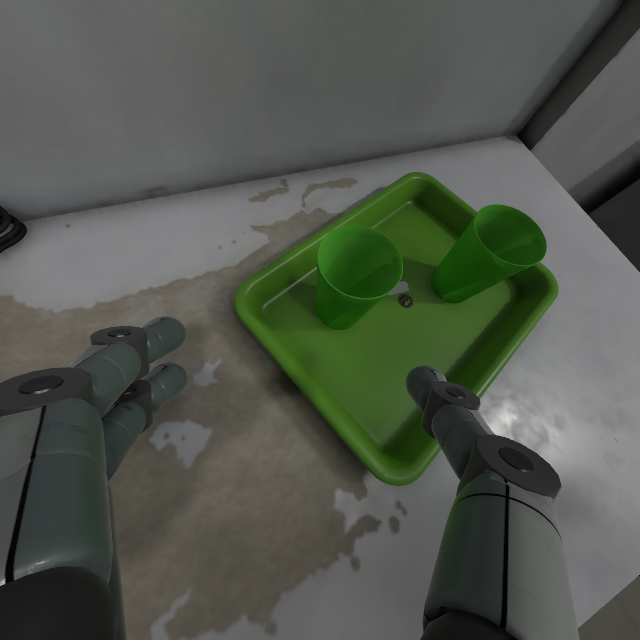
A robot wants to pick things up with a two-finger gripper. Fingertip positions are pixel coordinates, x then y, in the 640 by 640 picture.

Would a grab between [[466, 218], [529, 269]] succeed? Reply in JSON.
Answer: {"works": true}

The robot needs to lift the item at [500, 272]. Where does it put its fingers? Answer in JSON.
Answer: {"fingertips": [[458, 224], [521, 281]]}

